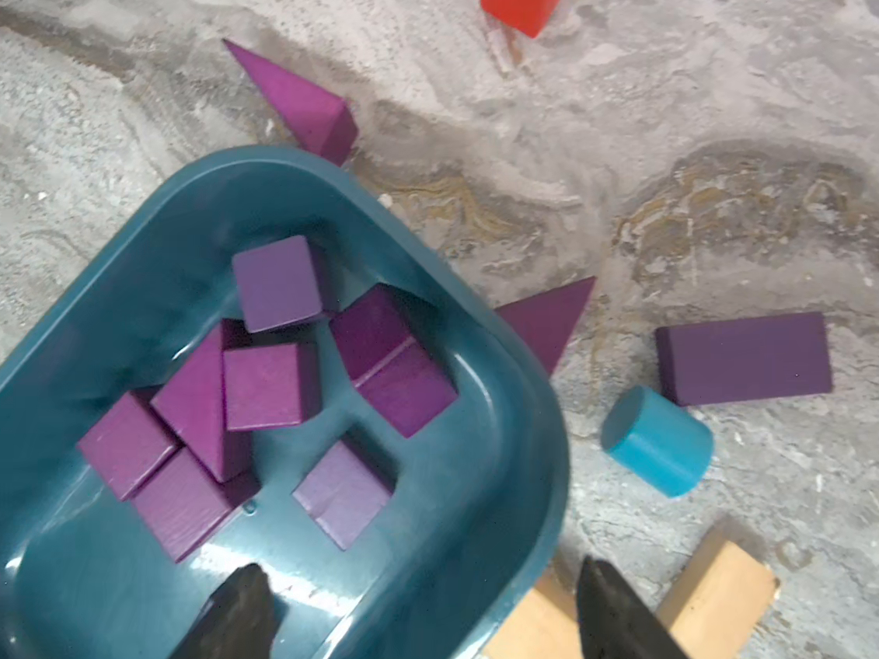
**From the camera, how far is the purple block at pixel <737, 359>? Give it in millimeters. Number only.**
206

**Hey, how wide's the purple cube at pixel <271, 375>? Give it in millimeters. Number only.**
35

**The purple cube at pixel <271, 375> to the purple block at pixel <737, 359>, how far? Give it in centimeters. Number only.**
18.3

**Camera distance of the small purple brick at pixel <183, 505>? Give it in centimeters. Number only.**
20.1

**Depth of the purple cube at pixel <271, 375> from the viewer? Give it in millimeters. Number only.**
203

